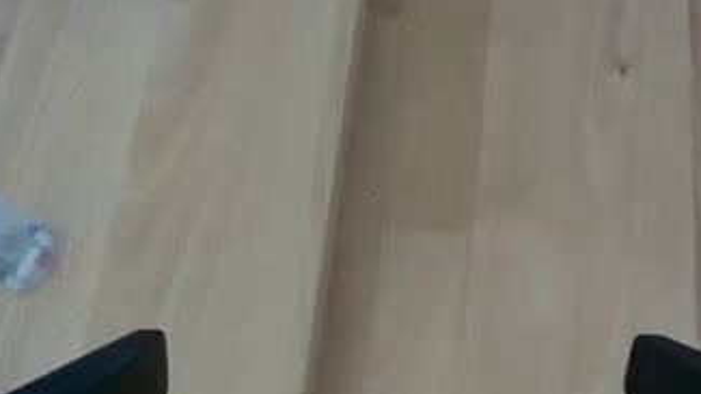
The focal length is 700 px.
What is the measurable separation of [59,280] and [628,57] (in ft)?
0.946

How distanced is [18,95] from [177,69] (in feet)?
0.300

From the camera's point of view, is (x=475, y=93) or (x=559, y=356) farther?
(x=475, y=93)

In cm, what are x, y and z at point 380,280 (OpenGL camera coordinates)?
(1.4, -4.0, -32.5)

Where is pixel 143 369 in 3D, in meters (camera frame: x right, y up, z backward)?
(-0.028, -0.024, -0.093)

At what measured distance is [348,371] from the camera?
1.022 feet

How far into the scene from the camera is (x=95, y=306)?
305 mm

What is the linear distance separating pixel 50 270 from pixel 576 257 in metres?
0.239

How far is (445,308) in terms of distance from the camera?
31.3cm

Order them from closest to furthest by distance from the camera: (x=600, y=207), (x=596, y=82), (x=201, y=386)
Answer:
(x=201, y=386) → (x=600, y=207) → (x=596, y=82)

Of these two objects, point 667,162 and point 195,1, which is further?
point 195,1

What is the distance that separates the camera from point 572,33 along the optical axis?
356mm

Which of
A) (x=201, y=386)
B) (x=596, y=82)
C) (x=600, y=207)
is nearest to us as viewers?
(x=201, y=386)

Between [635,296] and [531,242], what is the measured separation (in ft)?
0.161

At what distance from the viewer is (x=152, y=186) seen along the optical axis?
12.72 inches

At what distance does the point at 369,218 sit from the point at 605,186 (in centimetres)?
10.9

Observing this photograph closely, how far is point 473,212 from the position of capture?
0.329 m

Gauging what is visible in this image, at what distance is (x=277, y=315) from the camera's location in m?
0.283

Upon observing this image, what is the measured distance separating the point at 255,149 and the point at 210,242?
4.7cm

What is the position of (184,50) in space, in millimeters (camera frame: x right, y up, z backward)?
(-83, 72, -351)

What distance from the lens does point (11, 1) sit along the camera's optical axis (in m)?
0.465

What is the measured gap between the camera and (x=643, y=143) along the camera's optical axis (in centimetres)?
32.4
